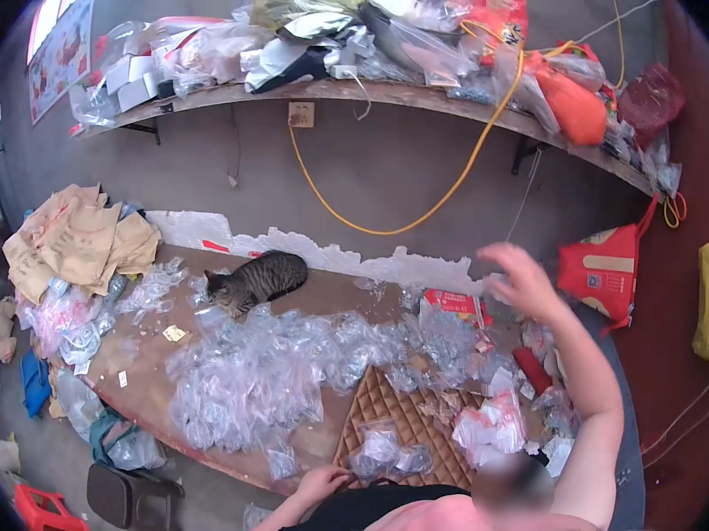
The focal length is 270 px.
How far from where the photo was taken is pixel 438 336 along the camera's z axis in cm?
92.7

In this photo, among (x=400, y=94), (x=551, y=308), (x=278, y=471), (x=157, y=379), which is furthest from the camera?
(x=157, y=379)

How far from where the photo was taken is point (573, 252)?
65.9 cm

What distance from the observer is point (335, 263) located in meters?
1.149

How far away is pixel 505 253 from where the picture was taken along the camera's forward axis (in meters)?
0.377

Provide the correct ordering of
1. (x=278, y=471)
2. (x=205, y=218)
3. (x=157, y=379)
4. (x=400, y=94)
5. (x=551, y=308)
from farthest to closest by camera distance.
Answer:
(x=205, y=218)
(x=157, y=379)
(x=278, y=471)
(x=400, y=94)
(x=551, y=308)

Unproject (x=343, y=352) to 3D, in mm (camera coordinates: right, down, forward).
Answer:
(-37, 281, 852)

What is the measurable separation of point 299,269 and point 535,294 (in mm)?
896

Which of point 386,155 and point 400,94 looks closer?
point 400,94

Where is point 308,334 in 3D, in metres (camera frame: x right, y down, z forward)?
(-0.156, 0.231, 0.890)

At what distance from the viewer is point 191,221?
3.821ft

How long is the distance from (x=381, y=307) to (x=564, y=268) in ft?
2.268

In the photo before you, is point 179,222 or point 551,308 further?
point 179,222

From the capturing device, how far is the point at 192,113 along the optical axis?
806 millimetres

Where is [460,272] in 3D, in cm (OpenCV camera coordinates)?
(43.2, 2.6, 105.2)

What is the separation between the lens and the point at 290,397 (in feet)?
2.267

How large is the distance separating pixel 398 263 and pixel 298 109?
0.702 m

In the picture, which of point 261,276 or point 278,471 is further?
point 261,276

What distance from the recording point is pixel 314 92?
488mm

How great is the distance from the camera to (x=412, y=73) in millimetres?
454

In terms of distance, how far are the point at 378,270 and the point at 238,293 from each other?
0.574 meters

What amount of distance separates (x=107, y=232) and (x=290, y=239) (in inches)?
42.31

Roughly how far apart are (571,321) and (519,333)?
77.0cm
